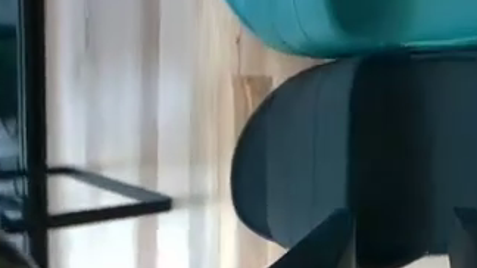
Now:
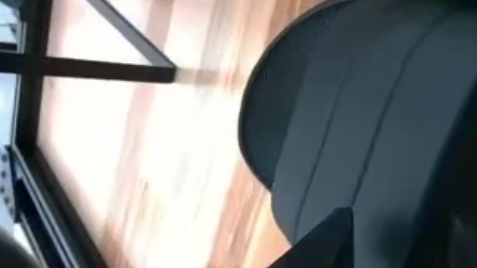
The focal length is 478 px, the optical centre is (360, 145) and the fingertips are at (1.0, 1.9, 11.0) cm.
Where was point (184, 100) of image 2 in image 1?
[183, 223]
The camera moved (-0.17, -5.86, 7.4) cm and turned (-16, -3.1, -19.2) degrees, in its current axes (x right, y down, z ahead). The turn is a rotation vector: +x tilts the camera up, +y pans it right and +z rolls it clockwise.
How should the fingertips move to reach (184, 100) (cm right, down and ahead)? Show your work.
In image 1: (183, 223)
Lens distortion: small
With the camera's turn undone = (183, 223) rotated by (16, 3.1, 19.2) degrees = (217, 33)
Parallax in y = 33 − 100 = -67 px
Pixels from centre = 33 − 145 = -112 px
Depth = (focal length × move down − pixels from centre × move ahead) / parallax = (478 × (-5.86) − (-112) × 7.4) / (-67) = (-2801.08 − (-828.8)) / (-67) = -1972.28 / (-67) = 29.4 cm
Right of the camera = (x − centre x) × depth / focal length = (184 − 360) × 29.4 / 478 = -10.8 cm
Down from the camera = (y − centre y) × depth / focal length = (100 − 145) × 29.4 / 478 = -2.8 cm
Offset = (right, down, depth) − fingertips = (-10.8, -2.8, 29.4) − (1.0, 1.9, 11.0) = (-11.8, -4.7, 18.4) cm
Would the fingertips close on that exact spot? no
